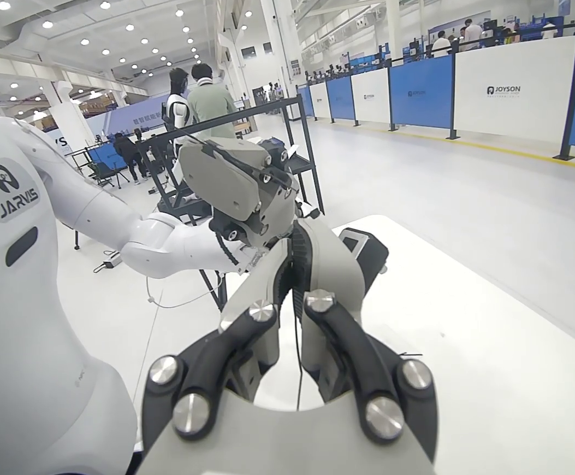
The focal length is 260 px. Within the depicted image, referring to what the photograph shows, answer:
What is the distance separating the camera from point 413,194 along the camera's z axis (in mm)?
2633

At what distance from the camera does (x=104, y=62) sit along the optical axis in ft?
19.052

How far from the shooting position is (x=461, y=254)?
5.719ft

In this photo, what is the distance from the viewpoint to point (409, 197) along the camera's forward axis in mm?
2596

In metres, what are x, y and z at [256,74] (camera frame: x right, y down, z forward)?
(-0.680, -3.891, 6.134)

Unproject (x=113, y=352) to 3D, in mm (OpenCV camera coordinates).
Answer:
(-1128, 752, 1628)

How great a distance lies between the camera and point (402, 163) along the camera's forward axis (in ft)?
11.121

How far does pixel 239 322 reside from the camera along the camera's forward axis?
82 millimetres

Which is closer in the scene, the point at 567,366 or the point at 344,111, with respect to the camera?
the point at 567,366

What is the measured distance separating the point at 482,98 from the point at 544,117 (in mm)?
789

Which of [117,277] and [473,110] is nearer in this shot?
[117,277]

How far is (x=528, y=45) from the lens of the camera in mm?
2335

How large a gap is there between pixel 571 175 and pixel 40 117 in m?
8.917

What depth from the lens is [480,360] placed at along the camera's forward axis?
45.0 cm

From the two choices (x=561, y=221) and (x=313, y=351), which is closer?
(x=313, y=351)

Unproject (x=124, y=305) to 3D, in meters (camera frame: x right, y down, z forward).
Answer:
(-1.320, 0.555, 2.066)

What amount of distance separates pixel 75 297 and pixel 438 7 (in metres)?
7.186

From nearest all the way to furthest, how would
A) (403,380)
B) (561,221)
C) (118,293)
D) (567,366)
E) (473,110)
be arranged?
1. (403,380)
2. (567,366)
3. (561,221)
4. (118,293)
5. (473,110)

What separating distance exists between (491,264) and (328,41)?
640.8cm

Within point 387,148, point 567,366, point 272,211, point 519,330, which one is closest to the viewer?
point 272,211

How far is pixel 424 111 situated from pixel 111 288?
189.30 inches

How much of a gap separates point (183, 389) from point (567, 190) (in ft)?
10.205

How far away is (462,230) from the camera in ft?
6.398
